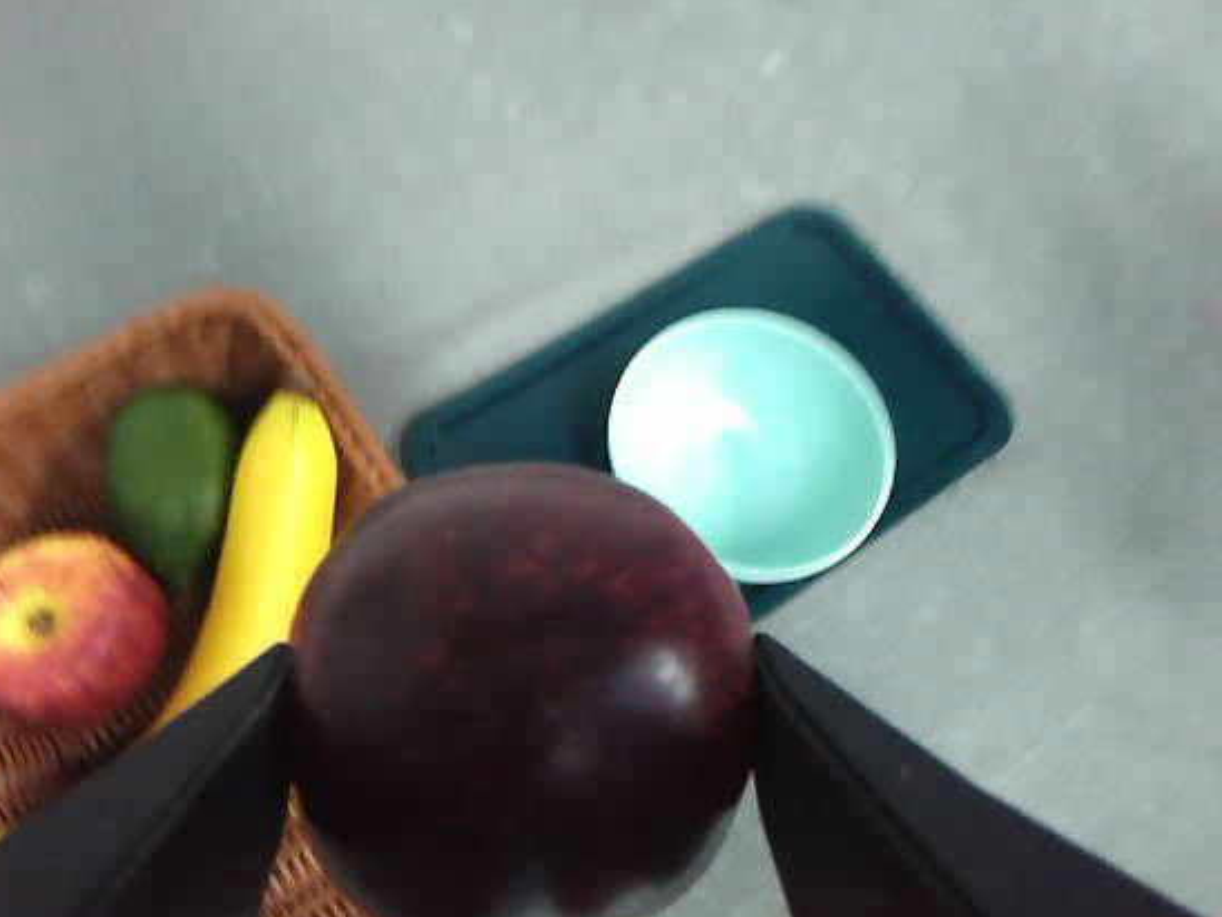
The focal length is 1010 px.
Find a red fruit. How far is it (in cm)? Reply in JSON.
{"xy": [65, 614], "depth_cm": 36.2}
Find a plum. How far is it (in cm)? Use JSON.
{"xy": [520, 674], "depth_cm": 10.4}
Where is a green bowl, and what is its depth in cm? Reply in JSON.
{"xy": [748, 422], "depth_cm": 48.3}
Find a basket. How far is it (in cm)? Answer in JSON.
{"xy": [5, 469], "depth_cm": 41.5}
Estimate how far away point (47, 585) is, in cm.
36.5
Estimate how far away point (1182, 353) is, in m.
0.521
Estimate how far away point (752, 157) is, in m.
0.556
